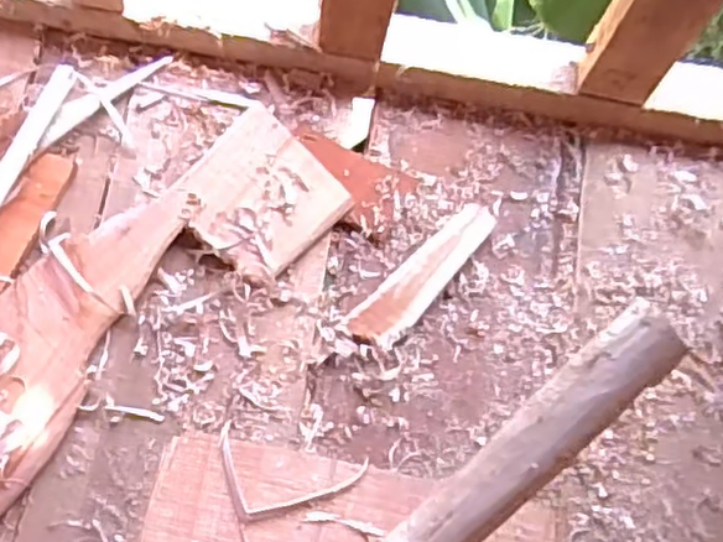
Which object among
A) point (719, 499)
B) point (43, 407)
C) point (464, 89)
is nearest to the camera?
point (43, 407)

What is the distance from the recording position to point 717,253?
0.645 meters

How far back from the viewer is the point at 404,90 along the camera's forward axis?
2.148 ft

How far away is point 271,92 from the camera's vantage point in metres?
0.642

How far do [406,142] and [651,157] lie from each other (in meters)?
0.191

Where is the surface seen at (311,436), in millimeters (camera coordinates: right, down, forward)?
(-36, 117, 556)

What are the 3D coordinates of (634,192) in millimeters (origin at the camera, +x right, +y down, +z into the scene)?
(206, -60, 656)

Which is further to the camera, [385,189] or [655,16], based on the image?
[385,189]

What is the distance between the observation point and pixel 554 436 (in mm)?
209

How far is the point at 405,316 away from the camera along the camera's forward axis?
58.7cm

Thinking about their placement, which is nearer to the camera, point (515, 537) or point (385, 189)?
point (515, 537)

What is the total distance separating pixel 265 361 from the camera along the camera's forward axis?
566mm

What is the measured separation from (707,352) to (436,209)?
0.217 meters

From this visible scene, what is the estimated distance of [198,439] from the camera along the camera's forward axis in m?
0.380

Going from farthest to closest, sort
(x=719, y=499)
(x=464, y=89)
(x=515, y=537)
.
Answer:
(x=464, y=89), (x=719, y=499), (x=515, y=537)

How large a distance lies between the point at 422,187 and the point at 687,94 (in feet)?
0.723

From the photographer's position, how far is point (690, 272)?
2.079 ft

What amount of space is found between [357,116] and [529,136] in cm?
13.8

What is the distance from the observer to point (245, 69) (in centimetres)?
64.2

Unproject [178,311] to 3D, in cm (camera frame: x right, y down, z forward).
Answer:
(-13.4, 2.9, 56.9)

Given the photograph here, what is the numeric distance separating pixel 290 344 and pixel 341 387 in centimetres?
4.8

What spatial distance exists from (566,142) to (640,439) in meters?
0.237
